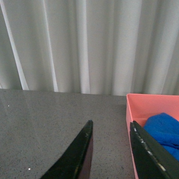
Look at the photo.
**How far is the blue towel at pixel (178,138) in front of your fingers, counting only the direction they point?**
In the pointing direction, the distance still to close between the jaws and the blue towel at pixel (178,138) is 19.4 centimetres.

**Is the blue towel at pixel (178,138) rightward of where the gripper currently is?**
Yes.

